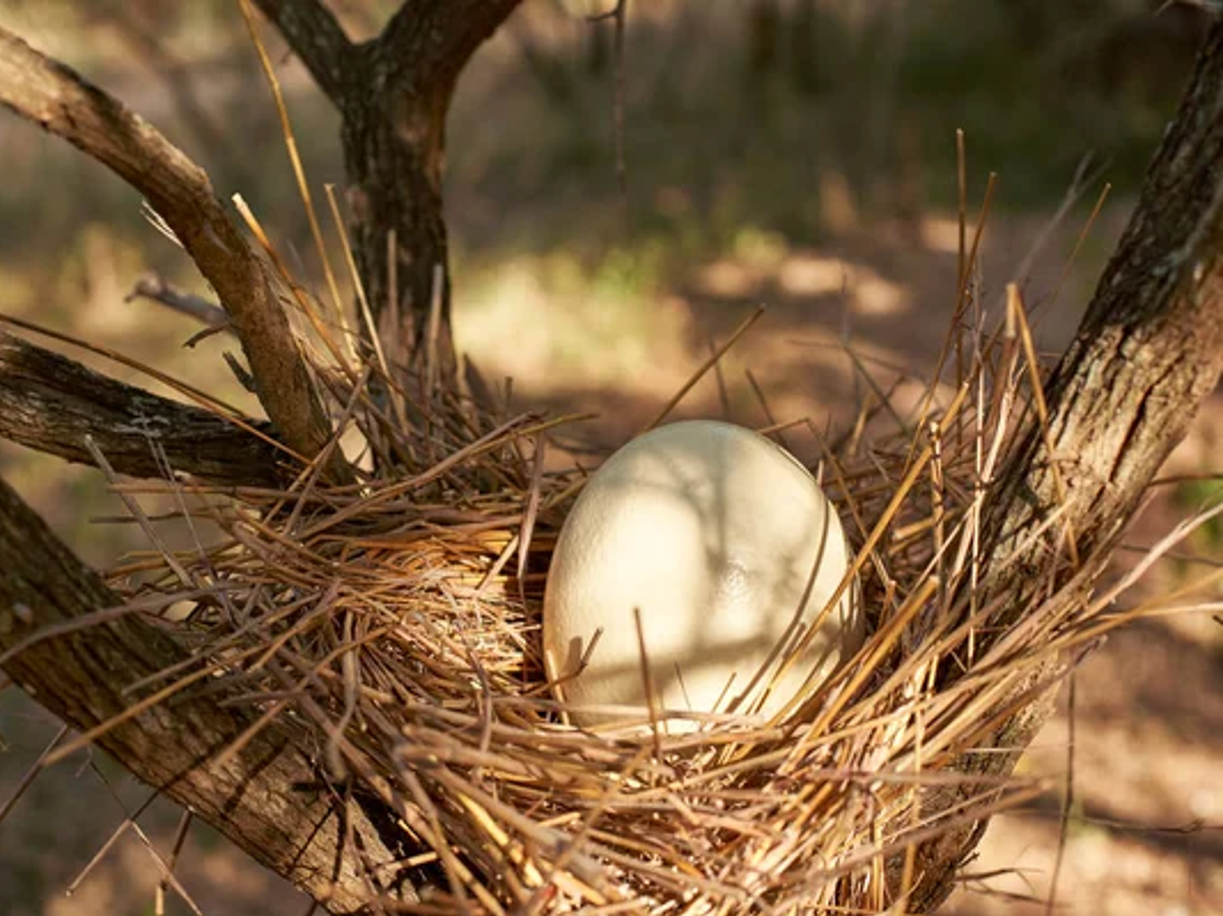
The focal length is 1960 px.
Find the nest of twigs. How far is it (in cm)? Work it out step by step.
Pixel: (485, 717)
Endpoints: (120, 586), (1084, 641)
Size in the image = √((1084 - 120)² + (641 - 586)²) = 966 px
Physical size ≈ 36.6 cm
Distance from the camera = focal length × physical size / size in the image = 1960 × 36.6 / 966 = 74.3 cm
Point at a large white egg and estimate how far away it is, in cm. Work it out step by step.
Pixel: (696, 581)
Endpoints: (551, 678), (824, 494)
Size in the image = √((824 - 551)² + (678 - 494)²) = 329 px
Physical size ≈ 13.4 cm
Distance from the camera = focal length × physical size / size in the image = 1960 × 13.4 / 329 = 79.8 cm
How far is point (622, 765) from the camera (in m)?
0.713
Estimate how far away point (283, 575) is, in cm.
78.1
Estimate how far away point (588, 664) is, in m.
0.798
